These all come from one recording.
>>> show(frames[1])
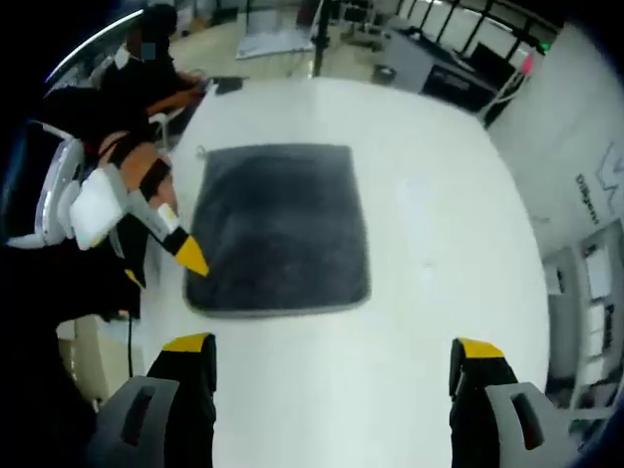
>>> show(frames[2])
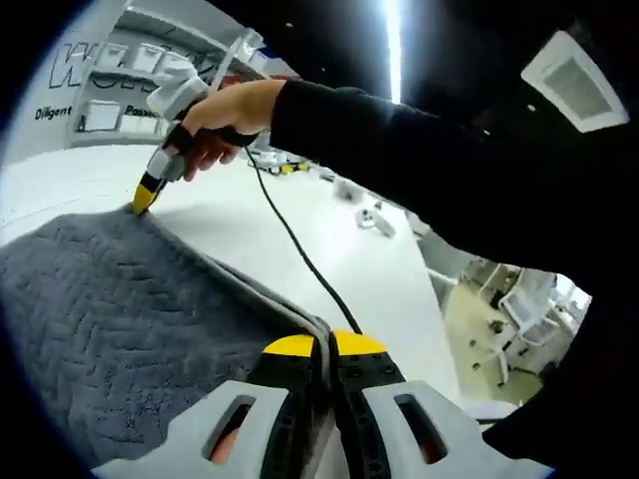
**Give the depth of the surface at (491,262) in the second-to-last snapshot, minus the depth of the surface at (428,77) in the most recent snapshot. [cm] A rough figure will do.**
-176 centimeters.

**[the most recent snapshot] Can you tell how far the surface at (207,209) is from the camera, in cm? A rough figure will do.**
Approximately 33 centimeters.

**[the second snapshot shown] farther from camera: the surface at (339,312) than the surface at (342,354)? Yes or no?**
Yes.

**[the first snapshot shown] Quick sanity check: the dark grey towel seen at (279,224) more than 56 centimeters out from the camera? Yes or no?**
No.

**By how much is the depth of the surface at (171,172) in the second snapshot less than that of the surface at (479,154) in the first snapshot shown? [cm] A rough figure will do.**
37 centimeters.

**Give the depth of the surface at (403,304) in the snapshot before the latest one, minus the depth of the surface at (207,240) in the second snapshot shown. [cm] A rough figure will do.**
11 centimeters.

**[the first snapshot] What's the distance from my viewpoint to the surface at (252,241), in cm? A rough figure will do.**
Approximately 37 centimeters.

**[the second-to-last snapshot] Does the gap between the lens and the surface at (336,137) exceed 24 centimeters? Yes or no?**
Yes.

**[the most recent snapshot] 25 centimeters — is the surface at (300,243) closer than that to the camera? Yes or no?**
No.

